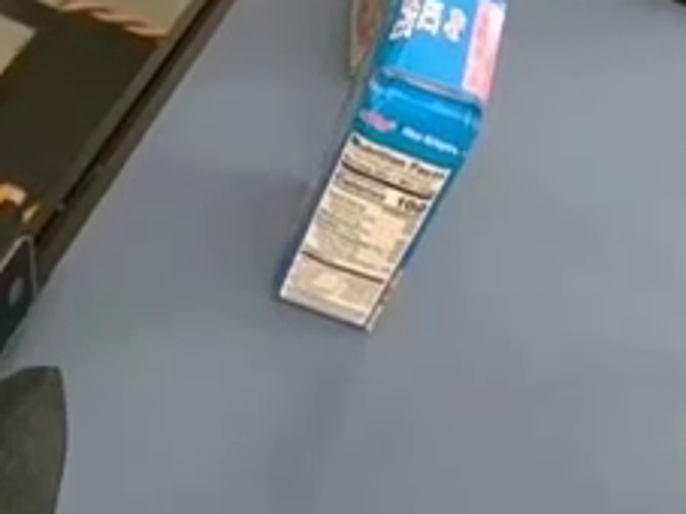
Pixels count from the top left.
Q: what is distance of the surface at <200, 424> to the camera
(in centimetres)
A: 35.9 centimetres
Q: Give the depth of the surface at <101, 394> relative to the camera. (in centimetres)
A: 35.4 centimetres
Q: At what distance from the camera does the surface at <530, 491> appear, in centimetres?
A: 38.3 centimetres
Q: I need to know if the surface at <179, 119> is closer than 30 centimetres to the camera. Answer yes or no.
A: No
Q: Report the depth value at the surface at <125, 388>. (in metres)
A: 0.358 metres
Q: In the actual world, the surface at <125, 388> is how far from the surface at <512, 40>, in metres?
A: 0.319 metres
